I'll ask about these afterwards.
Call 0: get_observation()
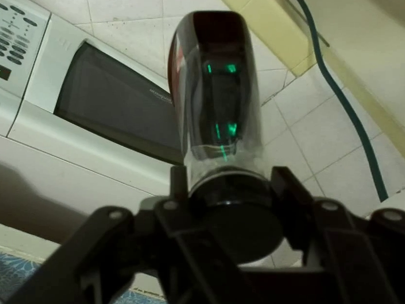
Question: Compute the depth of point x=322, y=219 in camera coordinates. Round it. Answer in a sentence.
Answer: The depth is 5 inches.

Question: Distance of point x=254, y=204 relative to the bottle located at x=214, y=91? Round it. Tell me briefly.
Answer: About 2 inches.

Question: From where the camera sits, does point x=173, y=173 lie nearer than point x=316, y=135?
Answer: yes

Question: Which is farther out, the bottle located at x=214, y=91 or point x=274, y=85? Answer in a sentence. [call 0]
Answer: Point x=274, y=85 is further.

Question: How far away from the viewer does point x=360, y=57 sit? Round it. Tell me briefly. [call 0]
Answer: 23 inches from the camera.

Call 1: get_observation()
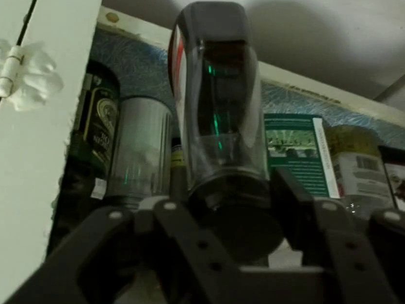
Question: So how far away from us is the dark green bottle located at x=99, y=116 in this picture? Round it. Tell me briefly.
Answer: Close to 12 inches.

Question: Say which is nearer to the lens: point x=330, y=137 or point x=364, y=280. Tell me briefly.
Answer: Should be point x=364, y=280.

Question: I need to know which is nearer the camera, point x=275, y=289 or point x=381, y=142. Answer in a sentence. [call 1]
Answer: Point x=275, y=289 is nearer the lens.

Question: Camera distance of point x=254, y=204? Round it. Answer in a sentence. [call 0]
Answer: Point x=254, y=204 sits about 6 inches away.

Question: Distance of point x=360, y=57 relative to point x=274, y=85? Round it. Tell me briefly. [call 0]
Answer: About 6 inches apart.

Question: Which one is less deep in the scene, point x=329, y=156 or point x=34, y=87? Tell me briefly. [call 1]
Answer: Looks like point x=34, y=87.

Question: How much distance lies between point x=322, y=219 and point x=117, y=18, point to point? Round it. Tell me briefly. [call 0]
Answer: Looks like 19 inches.

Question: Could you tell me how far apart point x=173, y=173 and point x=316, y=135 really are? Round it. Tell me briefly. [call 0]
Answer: Best guess: 18 inches.

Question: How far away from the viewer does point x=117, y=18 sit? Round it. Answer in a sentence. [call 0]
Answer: I'd say 21 inches.

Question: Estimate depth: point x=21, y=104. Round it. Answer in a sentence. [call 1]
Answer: I'd estimate 8 inches.

